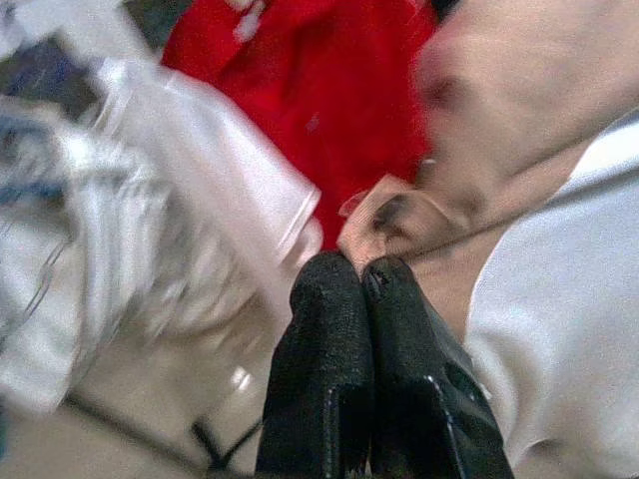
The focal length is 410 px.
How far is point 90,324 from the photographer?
399mm

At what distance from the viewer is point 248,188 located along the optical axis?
403 millimetres

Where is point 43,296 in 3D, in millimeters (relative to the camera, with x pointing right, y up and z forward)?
(-274, -57, 400)

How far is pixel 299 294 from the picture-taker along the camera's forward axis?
0.07 meters

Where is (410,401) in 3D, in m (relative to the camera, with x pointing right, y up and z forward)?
(0.013, -0.024, 0.059)

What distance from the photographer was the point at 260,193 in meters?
0.41

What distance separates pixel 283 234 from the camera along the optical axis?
0.43 m

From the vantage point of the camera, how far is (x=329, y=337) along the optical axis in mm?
63

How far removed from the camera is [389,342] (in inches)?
2.61

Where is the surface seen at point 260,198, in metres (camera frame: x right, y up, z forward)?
(-0.061, 0.041, 0.411)

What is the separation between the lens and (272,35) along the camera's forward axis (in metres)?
0.49

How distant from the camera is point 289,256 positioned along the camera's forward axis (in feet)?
1.49
